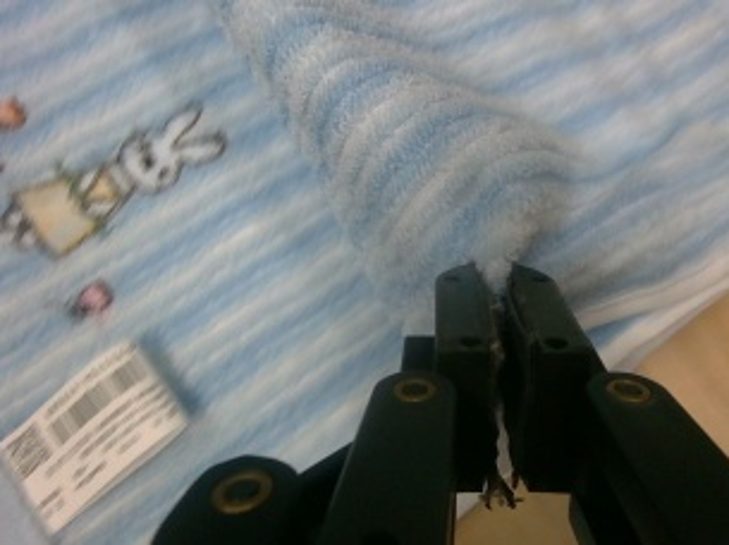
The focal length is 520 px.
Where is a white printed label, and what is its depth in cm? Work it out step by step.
Pixel: (111, 419)
Edges: (56, 394), (122, 476)
Size in the image = √((122 - 56)² + (476 - 394)²) = 105 px
Real size ≈ 2.7 cm
Distance from the camera = focal length × real size / size in the image = 520 × 2.7 / 105 = 13.4 cm
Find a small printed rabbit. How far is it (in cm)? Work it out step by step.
Pixel: (60, 209)
Edges: (9, 238), (219, 134)
Size in the image = √((219 - 9)² + (238 - 134)²) = 234 px
Real size ≈ 6.3 cm
Distance from the camera = focal length × real size / size in the image = 520 × 6.3 / 234 = 14.0 cm
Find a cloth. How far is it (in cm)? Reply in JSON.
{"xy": [206, 213], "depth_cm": 14.8}
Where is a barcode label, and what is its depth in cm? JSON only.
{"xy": [127, 376], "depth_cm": 13.5}
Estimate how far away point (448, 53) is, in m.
0.170
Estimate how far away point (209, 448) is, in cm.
13.3
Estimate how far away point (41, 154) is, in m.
0.147
